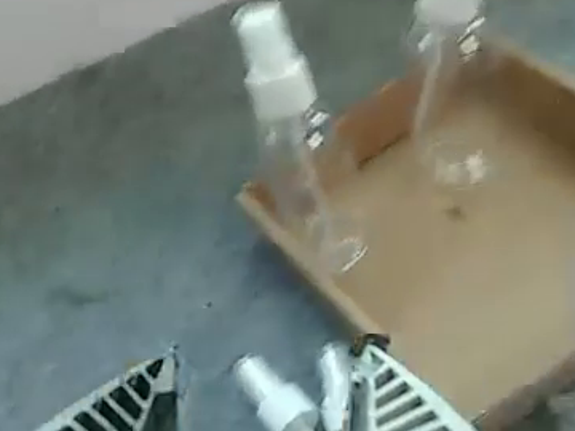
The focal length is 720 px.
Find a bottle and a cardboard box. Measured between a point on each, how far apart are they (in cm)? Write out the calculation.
Bottle: at (305, 160), depth: about 29.8 cm
Cardboard box: at (468, 276), depth: about 33.1 cm
Offset in the image plane: about 9.3 cm
Depth offset = 33.1 - 29.8 = 3.3 cm
Straight-line distance = sqrt(offset in the image plane^2 + depth offset^2) = sqrt(9.3^2 + 3.3^2) = 9.9 cm
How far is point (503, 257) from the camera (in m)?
0.330
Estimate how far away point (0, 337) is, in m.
0.398
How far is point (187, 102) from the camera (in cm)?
44.5
